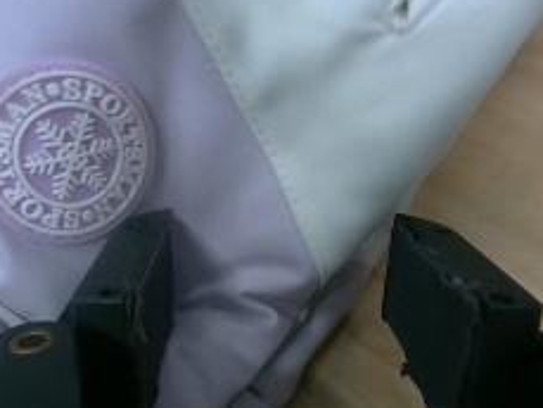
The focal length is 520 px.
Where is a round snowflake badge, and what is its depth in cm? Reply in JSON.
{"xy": [65, 148], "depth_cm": 8.6}
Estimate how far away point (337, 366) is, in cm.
12.0
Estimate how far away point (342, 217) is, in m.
0.09
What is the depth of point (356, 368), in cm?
11.9
